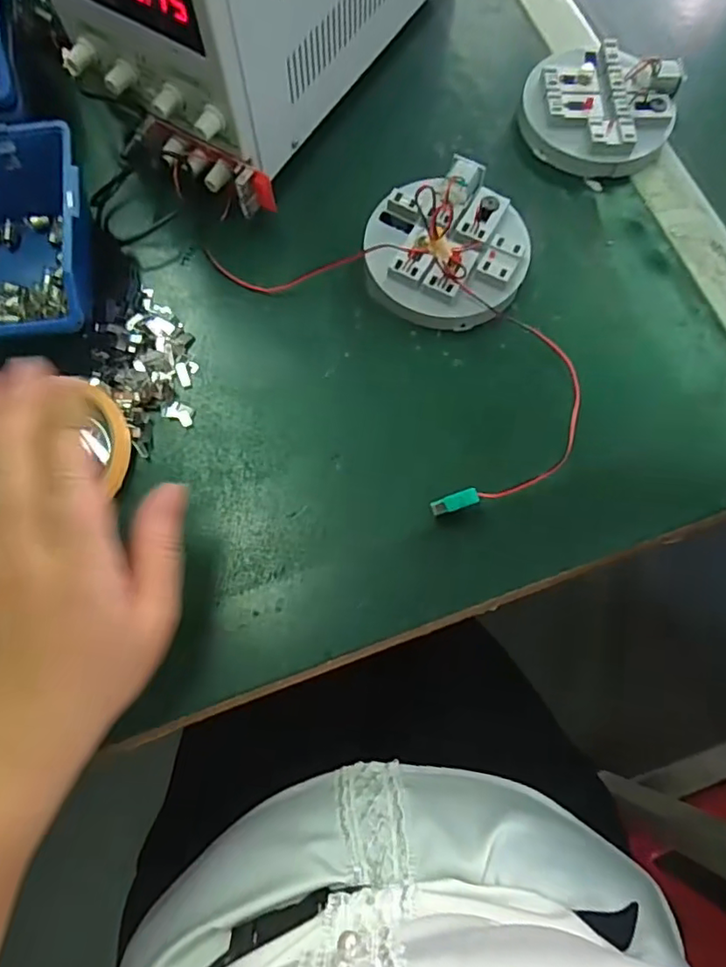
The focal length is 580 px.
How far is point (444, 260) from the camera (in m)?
0.352
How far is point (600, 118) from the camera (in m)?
0.388
